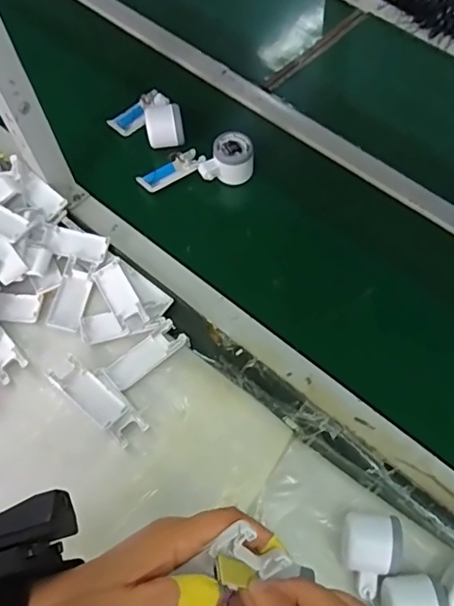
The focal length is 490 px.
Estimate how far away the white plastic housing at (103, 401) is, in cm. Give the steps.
Opposite edges: (61, 358), (144, 430)
True size ≈ 13.1 cm
Size in the image = √((144 - 61)² + (430 - 358)²) = 110 px
Distance from the camera = focal length × true size / size in the image = 490 × 13.1 / 110 = 58.4 cm
